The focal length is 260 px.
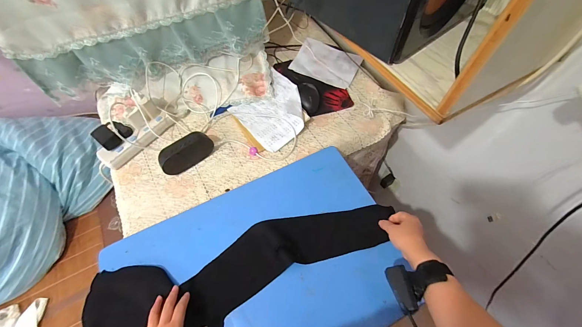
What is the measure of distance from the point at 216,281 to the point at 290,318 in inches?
6.38

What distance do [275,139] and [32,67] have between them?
65.0 centimetres

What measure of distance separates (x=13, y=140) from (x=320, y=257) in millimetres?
1148

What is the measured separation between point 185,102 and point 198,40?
186mm

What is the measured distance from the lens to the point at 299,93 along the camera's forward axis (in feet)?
2.51

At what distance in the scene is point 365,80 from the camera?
83.0 centimetres

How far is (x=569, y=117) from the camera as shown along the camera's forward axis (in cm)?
45.5

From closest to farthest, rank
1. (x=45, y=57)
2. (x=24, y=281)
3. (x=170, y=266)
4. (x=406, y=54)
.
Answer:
1. (x=406, y=54)
2. (x=170, y=266)
3. (x=45, y=57)
4. (x=24, y=281)

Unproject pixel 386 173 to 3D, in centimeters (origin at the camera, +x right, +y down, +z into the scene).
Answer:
(38.8, 4.0, 104.6)

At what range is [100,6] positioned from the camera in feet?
2.01

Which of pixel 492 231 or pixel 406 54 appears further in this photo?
pixel 492 231

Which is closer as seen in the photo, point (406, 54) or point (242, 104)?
point (406, 54)

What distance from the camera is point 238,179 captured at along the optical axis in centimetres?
66.6

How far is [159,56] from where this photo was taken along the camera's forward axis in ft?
2.46

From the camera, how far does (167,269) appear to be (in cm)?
53.2

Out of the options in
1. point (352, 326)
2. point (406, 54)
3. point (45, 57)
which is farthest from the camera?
point (45, 57)

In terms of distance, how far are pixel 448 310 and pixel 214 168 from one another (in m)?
0.57

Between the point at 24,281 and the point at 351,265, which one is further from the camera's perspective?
the point at 24,281

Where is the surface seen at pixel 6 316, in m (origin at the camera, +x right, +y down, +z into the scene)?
(-0.895, 0.482, 0.810)

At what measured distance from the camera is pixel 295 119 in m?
0.74

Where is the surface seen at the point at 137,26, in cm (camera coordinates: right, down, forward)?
(-40.0, -35.5, 66.9)

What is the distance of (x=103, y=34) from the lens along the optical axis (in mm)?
663

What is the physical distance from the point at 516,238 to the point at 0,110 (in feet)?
6.02
